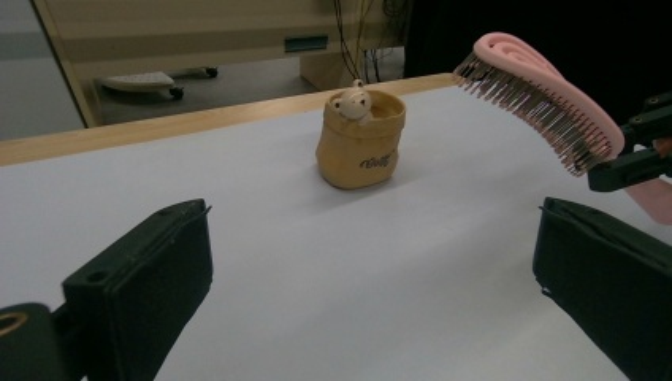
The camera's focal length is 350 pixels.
How do I get the brush at [538, 99] to the location of the pouch at [360, 143]? Answer in camera directions: left/right, up/down, forward/back.
Answer:
Left: 3.9 inches, down: 0.5 inches and forward: 4.3 inches
Would the pouch be too wide to fit between fingers spread 5.5 inches apart? (yes/no)
Answer:
No
